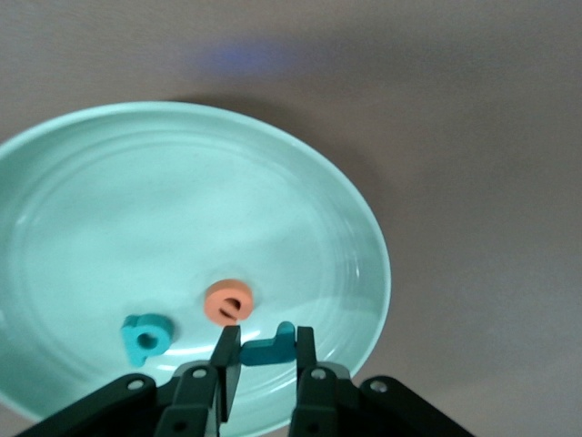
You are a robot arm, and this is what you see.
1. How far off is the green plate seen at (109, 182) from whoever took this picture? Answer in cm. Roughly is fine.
about 15 cm
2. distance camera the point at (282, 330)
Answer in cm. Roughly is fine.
about 15 cm
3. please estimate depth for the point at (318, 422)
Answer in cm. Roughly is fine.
about 9 cm
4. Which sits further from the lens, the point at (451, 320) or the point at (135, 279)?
the point at (451, 320)
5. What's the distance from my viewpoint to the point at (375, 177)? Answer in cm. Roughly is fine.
about 17 cm
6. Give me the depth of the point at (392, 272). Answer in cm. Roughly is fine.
about 20 cm
